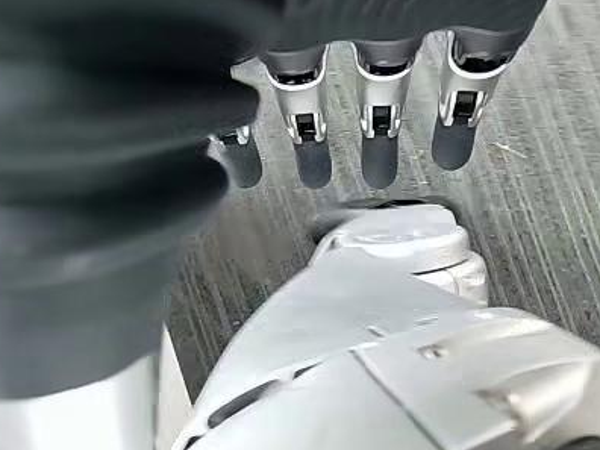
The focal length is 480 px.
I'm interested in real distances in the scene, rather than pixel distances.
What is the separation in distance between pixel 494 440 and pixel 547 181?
0.513 meters

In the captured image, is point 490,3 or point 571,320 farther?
point 571,320

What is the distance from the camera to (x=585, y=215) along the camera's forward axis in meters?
0.558

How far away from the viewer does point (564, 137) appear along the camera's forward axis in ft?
1.842

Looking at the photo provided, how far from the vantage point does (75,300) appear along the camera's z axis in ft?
0.197

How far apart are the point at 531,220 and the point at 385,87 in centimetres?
49.4

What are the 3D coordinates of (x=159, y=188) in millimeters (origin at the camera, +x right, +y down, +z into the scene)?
(-18, -5, 64)

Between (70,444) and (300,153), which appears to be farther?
(300,153)

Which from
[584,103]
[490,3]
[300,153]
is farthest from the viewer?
[584,103]

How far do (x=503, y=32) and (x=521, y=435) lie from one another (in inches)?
4.54

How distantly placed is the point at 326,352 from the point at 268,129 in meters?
0.560

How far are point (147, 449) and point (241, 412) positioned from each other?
55mm

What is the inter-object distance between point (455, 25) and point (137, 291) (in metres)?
0.080

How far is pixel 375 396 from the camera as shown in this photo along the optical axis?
0.413 feet

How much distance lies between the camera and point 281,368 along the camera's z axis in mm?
158

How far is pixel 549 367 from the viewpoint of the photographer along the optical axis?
0.127 m

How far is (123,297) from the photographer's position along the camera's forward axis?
65 mm

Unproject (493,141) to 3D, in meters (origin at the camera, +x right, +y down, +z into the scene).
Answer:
(0.245, -0.105, 0.590)

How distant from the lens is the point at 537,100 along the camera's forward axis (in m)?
0.570

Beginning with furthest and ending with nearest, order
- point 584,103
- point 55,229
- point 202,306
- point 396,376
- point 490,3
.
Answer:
point 202,306 → point 584,103 → point 396,376 → point 490,3 → point 55,229

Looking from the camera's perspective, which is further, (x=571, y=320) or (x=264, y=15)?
(x=571, y=320)

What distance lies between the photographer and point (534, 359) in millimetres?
131

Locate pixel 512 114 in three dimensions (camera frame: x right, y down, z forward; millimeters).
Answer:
(266, -138, 580)
